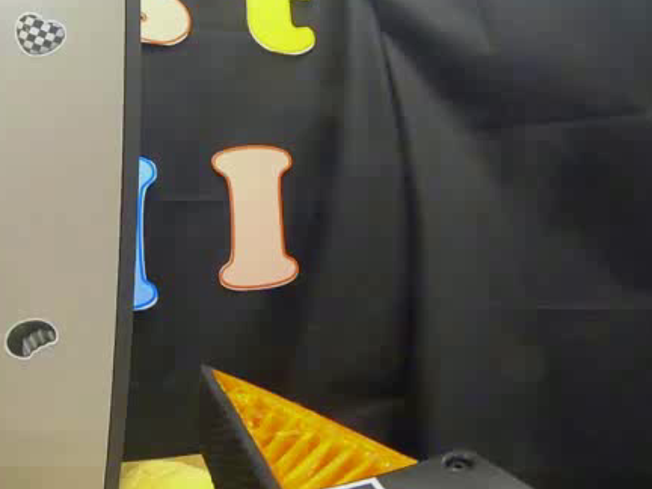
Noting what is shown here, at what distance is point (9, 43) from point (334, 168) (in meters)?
0.77

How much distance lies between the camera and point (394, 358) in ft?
3.40

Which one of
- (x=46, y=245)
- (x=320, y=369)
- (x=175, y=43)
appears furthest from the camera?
(x=320, y=369)

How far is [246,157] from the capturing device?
0.94 metres

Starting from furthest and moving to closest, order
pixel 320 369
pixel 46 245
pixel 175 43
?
pixel 320 369
pixel 175 43
pixel 46 245

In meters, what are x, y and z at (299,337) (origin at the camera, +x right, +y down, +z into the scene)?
(-0.045, 0.221, 1.042)

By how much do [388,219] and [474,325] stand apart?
30.6 cm

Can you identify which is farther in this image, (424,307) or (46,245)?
(424,307)

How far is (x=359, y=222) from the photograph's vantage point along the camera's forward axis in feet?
3.38

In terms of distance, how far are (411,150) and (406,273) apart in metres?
0.28

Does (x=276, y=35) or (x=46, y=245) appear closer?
(x=46, y=245)

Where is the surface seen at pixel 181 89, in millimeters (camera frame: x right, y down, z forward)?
(-260, -337, 868)

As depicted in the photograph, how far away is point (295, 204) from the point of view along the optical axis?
39.18 inches

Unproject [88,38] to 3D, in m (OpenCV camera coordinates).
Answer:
(-0.199, -0.214, 0.369)

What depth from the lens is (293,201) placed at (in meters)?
0.99

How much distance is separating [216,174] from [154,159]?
12.4 cm

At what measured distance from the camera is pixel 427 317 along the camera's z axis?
973 millimetres

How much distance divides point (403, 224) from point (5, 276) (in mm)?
809

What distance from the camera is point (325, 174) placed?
3.377 feet

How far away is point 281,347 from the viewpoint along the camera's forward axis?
1005 millimetres

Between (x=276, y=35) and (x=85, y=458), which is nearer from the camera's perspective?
(x=85, y=458)

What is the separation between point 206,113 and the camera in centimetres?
89.5

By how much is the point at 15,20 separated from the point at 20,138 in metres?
0.13
